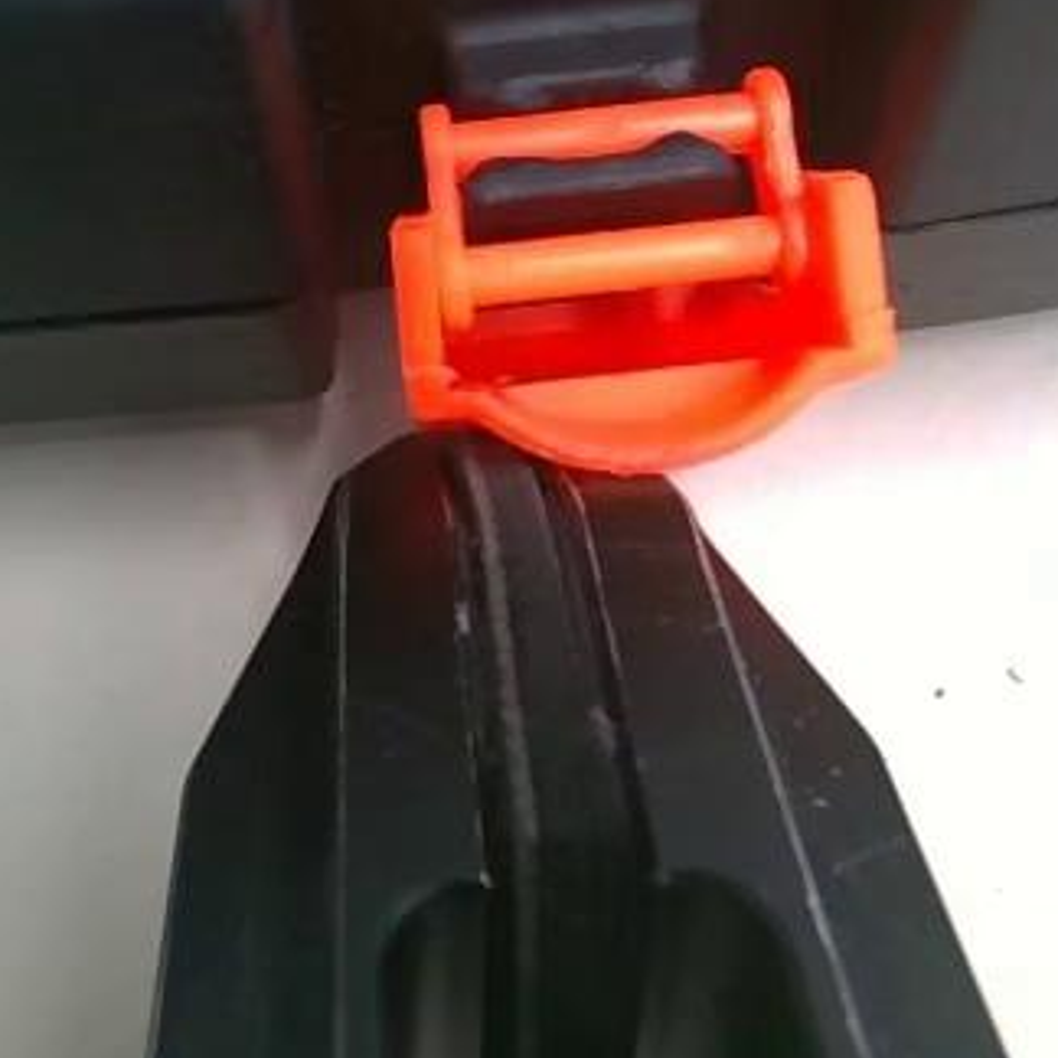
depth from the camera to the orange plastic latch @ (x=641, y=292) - 3 in.
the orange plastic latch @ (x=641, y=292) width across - 1 in.
